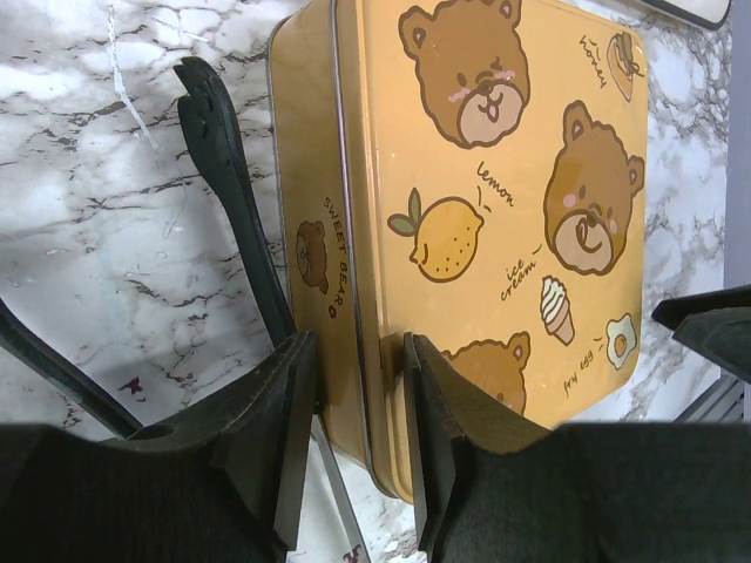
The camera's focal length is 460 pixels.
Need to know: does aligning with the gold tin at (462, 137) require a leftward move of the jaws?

No.

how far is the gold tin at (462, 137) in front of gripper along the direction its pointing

5.8 centimeters more.

